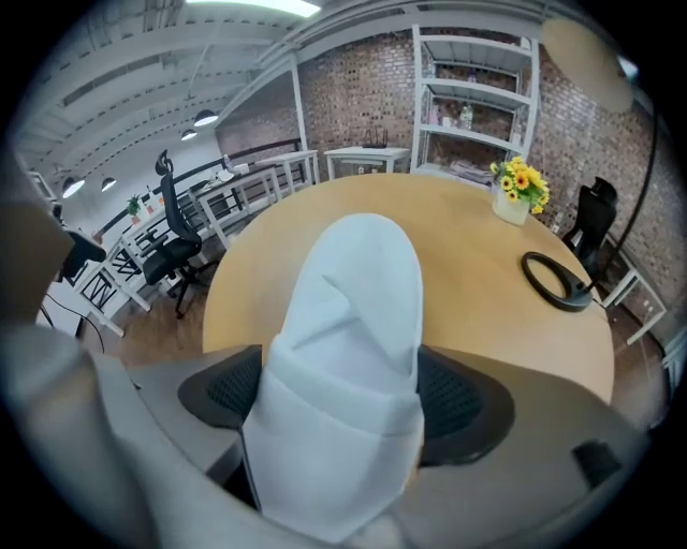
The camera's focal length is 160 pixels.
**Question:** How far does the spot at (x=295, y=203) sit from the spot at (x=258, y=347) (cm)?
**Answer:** 49.1 cm.

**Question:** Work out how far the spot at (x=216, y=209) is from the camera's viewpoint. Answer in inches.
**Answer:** 87.6 in.

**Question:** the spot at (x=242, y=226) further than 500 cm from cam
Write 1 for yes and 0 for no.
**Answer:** 0

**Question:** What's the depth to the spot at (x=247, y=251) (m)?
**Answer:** 0.318 m.

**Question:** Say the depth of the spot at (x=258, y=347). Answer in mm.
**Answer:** 82 mm.

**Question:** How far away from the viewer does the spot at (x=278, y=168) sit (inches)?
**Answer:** 105.2 in.

